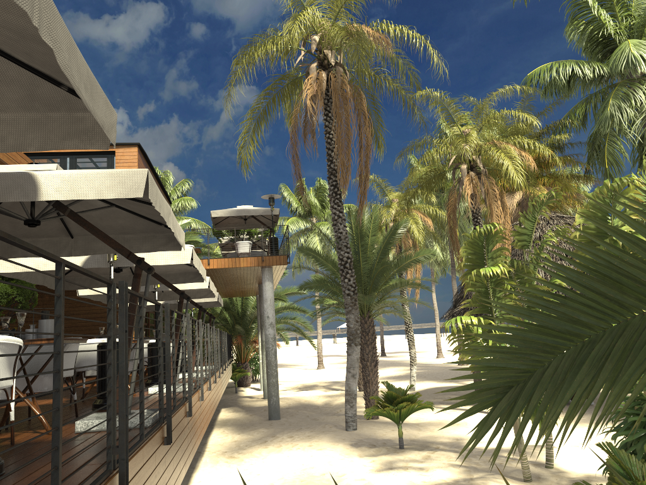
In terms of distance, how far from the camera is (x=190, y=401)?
20.7 feet

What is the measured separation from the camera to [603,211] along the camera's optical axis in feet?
21.0

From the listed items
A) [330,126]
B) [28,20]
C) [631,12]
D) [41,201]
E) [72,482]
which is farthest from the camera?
[631,12]

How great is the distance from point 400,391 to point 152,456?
8.76 m

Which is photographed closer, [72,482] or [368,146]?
[72,482]

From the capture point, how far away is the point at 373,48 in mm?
16274

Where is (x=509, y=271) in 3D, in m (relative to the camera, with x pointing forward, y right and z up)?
(9.54, 3.18, -0.68)

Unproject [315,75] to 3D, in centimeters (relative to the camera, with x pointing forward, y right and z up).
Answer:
(1519, -20, 424)

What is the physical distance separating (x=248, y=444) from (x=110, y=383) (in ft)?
37.6

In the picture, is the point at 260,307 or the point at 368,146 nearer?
the point at 368,146

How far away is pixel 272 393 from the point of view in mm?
17666

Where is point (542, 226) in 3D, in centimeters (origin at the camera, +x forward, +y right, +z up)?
(1826, 718, 18)

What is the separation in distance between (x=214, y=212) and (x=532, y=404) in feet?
60.8

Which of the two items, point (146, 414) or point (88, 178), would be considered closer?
point (88, 178)

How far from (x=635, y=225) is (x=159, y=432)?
4.06m

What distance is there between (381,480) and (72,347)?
19.3ft

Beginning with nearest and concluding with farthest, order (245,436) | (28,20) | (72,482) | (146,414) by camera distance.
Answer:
(28,20) < (72,482) < (146,414) < (245,436)

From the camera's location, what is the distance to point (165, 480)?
455cm

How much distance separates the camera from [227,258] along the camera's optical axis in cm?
1786

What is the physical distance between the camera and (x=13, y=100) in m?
2.85

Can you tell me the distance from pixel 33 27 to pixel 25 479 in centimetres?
222

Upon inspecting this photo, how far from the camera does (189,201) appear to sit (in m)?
40.4

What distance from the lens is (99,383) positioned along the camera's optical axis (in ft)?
20.4
